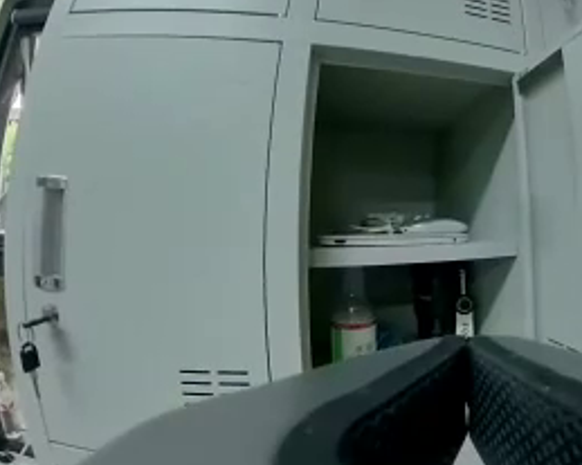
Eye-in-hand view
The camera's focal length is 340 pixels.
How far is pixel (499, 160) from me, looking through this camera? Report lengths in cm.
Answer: About 38.9 centimetres.
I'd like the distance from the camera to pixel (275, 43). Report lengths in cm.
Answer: About 33.0 centimetres.
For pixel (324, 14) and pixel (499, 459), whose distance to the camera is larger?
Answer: Pixel (324, 14).
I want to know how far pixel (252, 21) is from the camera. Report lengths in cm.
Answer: About 33.2 centimetres.
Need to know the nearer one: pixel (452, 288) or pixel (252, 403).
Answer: Pixel (252, 403).
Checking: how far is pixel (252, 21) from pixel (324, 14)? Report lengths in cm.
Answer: About 7.5 centimetres.
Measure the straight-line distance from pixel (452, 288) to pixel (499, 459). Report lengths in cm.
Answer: About 44.7 centimetres.
